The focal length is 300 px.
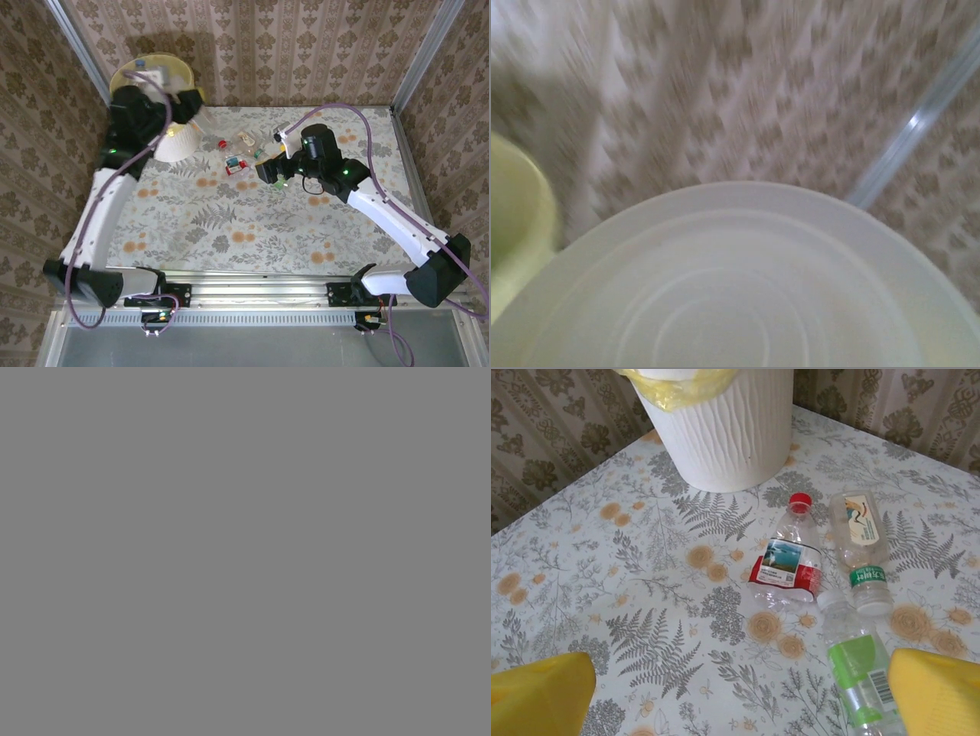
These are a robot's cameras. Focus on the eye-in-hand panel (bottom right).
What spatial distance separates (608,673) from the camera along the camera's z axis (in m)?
0.379

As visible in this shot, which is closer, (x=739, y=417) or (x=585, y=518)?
(x=739, y=417)

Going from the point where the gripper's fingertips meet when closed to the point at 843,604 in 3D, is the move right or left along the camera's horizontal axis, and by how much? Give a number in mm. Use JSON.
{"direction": "right", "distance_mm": 118}

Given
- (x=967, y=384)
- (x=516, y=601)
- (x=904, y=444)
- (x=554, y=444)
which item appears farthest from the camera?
(x=554, y=444)

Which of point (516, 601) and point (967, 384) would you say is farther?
point (516, 601)

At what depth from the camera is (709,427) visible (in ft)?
1.309

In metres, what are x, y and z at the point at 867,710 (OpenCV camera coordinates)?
(0.116, 0.140, 0.262)

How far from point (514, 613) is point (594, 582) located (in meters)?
0.132

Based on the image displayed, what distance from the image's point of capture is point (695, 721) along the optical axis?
33.2cm

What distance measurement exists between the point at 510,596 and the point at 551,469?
0.295 m

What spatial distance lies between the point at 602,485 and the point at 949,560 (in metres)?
0.602

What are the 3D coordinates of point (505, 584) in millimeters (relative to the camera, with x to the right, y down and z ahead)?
(-389, 53, 493)

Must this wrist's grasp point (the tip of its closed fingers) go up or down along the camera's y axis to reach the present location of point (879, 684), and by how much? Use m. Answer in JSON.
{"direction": "down", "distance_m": 0.085}

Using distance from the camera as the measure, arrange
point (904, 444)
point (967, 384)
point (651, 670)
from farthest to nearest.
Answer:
point (904, 444), point (967, 384), point (651, 670)

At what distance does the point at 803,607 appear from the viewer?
0.382 m

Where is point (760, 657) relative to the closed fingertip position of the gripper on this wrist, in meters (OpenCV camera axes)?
(0.026, 0.091, 0.265)

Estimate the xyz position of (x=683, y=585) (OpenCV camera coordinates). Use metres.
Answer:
(-0.078, 0.048, 0.432)

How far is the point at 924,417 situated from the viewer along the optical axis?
1.532ft

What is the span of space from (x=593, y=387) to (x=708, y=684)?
616 mm

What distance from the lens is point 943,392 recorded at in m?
0.426

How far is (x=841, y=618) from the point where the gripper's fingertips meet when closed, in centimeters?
26.1

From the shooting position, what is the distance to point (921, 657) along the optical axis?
83 millimetres

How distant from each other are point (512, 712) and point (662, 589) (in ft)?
1.241

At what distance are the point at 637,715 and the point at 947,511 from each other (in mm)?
493

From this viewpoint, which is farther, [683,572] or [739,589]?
[683,572]

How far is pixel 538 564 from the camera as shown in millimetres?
505

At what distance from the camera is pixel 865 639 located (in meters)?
0.294
